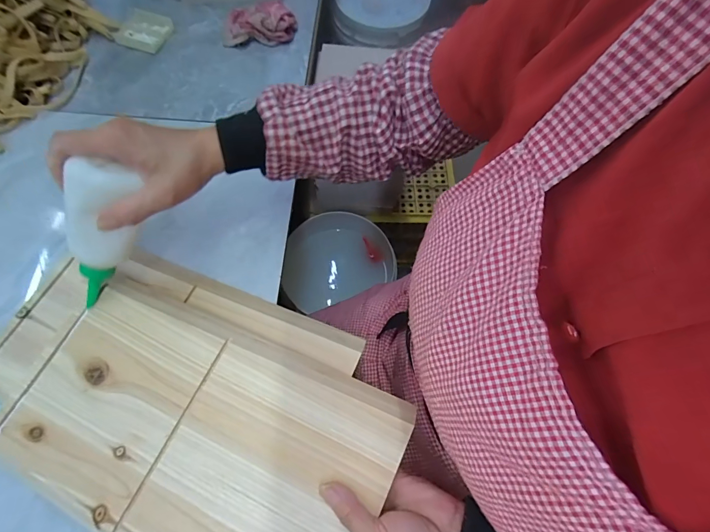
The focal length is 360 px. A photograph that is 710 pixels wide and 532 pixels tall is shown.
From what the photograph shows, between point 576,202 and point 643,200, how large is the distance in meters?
0.030

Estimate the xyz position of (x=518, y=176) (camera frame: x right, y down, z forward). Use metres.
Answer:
(0.091, -0.050, 0.206)

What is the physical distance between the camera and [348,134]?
349 millimetres

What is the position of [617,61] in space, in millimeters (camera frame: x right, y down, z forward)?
(116, -91, 163)

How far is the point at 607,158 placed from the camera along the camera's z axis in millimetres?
173

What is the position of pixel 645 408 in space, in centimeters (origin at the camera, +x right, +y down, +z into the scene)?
(11.4, 5.6, 14.7)

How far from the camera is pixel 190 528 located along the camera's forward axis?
0.318 m

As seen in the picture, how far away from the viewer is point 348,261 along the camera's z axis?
89.7cm

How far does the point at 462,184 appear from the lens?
0.246 meters

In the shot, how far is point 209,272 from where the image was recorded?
44.0 centimetres

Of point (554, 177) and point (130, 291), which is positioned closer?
point (554, 177)

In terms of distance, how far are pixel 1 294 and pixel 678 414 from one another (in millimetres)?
609

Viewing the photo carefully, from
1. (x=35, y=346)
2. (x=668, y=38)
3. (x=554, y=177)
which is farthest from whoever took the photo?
(x=35, y=346)

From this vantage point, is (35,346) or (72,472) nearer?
(72,472)

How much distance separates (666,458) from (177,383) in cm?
36.3

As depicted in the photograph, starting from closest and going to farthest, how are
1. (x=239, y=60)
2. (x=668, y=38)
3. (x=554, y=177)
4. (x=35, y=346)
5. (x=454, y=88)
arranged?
(x=668, y=38) < (x=554, y=177) < (x=454, y=88) < (x=35, y=346) < (x=239, y=60)

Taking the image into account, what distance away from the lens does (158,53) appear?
56.9 centimetres

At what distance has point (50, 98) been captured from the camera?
0.518 meters

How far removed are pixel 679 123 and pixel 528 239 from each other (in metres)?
0.073

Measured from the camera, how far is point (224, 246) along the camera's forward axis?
0.454 metres

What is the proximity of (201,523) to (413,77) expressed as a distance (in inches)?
17.04

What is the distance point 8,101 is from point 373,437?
649 millimetres
